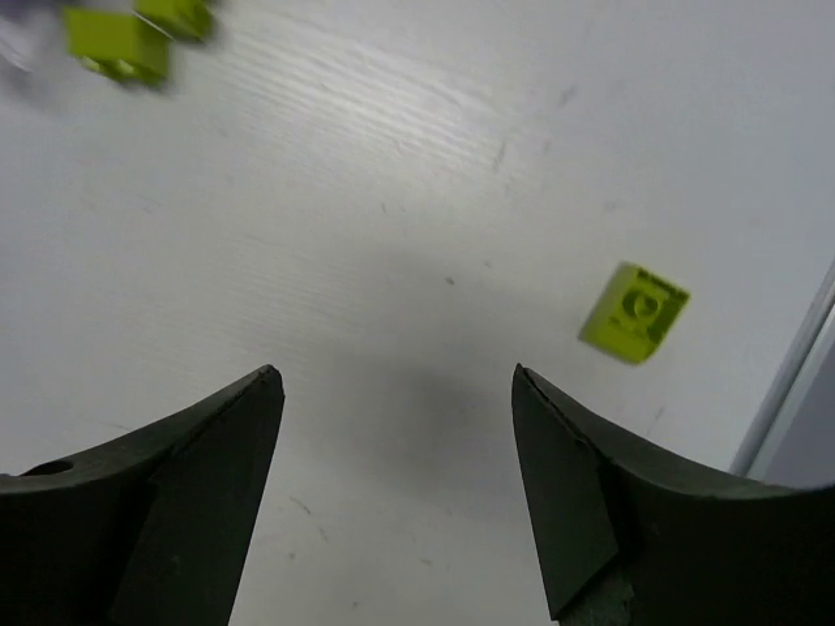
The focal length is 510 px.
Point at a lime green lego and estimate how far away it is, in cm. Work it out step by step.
Pixel: (633, 316)
Endpoints: (611, 354), (657, 276)
Size in pixels = sqrt((657 - 611)**2 + (354 - 276)**2) = 91 px
Actual size ~ 4.6 cm
Distance from the camera = focal length * actual size / size in pixels = 510 * 4.6 / 91 = 25.8 cm
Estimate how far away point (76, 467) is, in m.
0.076
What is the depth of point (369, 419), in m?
0.297
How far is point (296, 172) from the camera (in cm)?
27.0
